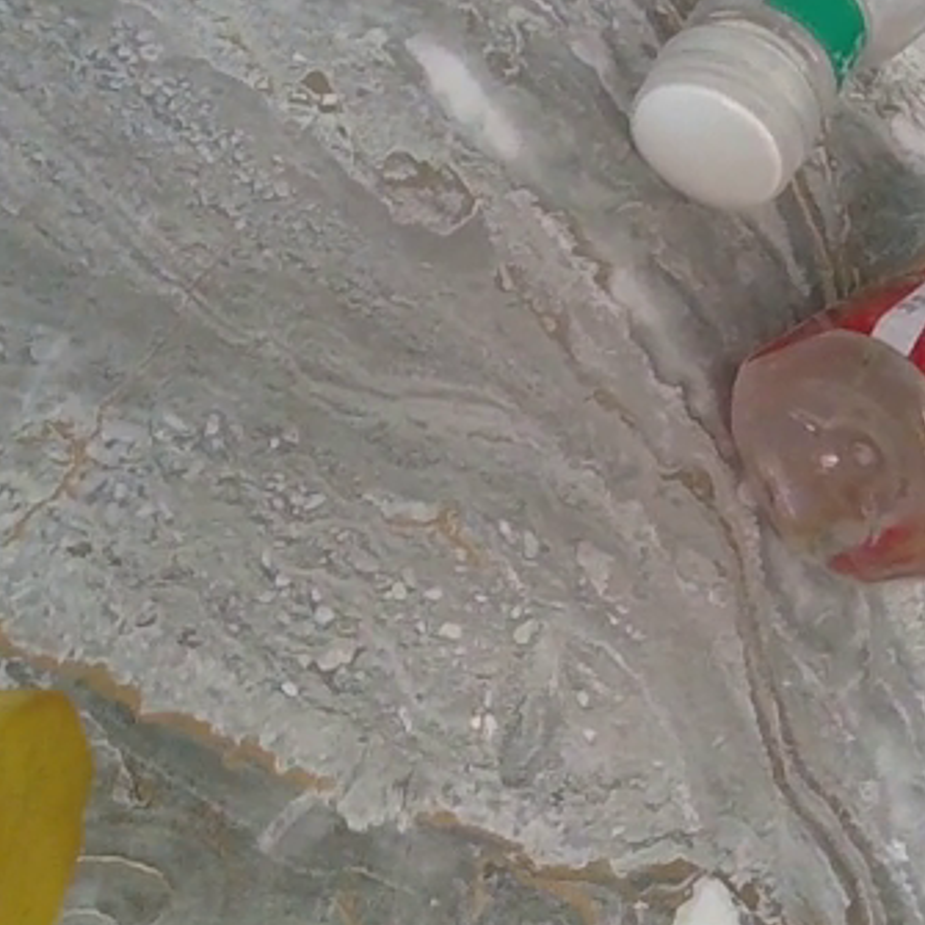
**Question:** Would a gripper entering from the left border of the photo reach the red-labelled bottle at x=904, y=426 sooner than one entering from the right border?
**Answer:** no

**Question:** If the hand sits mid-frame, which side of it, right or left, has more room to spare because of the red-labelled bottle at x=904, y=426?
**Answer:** left

